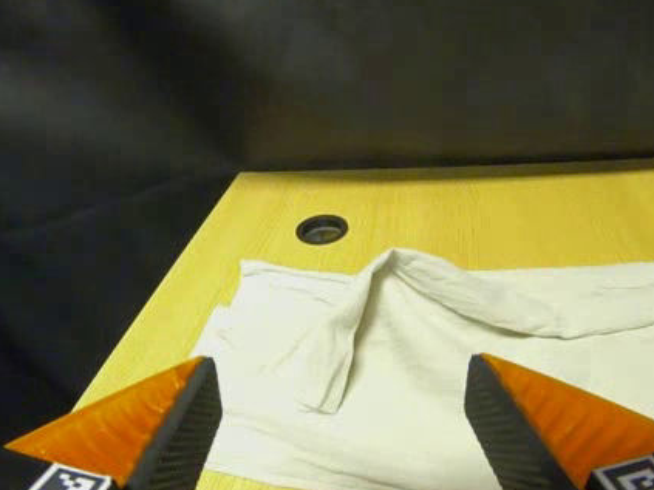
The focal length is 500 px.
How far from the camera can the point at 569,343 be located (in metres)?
0.310

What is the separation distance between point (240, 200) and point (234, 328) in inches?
9.00

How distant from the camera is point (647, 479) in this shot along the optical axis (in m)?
0.069

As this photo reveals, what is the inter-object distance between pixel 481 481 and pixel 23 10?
0.607 metres

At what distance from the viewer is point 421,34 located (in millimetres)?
430

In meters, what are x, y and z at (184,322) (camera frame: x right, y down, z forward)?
(-0.119, 0.077, 0.405)

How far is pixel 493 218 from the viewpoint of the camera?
1.557 ft

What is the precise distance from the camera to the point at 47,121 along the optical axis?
495 millimetres

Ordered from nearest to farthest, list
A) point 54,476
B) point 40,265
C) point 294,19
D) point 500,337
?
point 54,476, point 500,337, point 294,19, point 40,265

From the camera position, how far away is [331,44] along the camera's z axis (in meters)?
0.447

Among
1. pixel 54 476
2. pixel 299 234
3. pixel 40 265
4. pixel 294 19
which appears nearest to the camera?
pixel 54 476

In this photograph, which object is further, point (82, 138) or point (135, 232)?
point (135, 232)

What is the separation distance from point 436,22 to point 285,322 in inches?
13.33

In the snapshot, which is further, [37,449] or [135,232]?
[135,232]

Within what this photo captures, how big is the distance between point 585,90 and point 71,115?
578 mm

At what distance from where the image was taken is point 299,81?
1.583 feet

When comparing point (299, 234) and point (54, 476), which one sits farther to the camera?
point (299, 234)

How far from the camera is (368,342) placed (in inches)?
13.69

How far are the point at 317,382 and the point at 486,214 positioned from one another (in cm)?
27.2

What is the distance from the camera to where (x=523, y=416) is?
111mm

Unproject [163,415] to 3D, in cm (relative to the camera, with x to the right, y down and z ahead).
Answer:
(-4.1, 5.1, 11.5)

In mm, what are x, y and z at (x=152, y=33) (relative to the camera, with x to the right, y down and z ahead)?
(-183, -237, 439)

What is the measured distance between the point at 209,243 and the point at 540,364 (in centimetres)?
34.2
